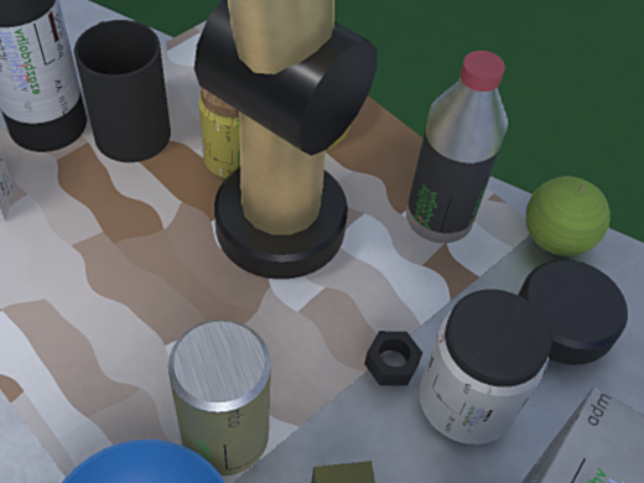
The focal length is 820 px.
- the surface at (x=316, y=265) depth value: 27.7 inches
- the nut near (x=395, y=344) depth: 26.3 inches
- 3D dist the nut near (x=395, y=344) to the jar near (x=484, y=365): 5.0 inches
- range to the jar near (x=484, y=365): 21.6 inches
- the bottle near (x=458, y=151) distance to camera: 25.4 inches
- 3D dist the bottle near (x=458, y=151) to the can near (x=577, y=308): 6.3 inches
- viewer distance to the can near (x=577, y=308): 26.4 inches
